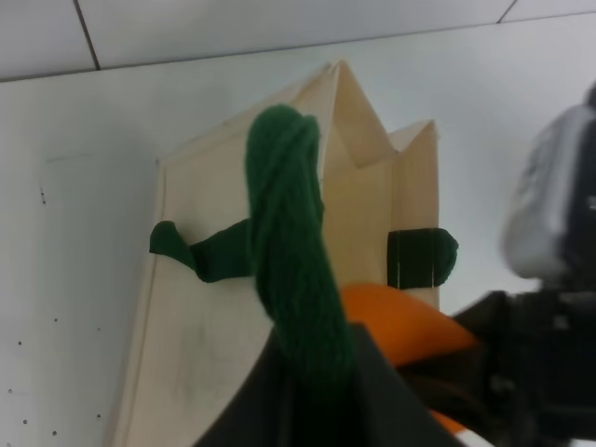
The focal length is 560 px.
Input: Camera-to-point at (x=449, y=132) range?
Output: 51.9 cm.
Input: Tell me the distance from the camera to the point at (x=468, y=185).
Output: The depth is 51.2 cm.
Input: How far into the scene is the point at (x=358, y=378), counting from the camera?
Output: The depth is 9.6 cm.
Input: does the camera sit more than 20 cm from the point at (x=117, y=42)
Answer yes or no.
Output: Yes
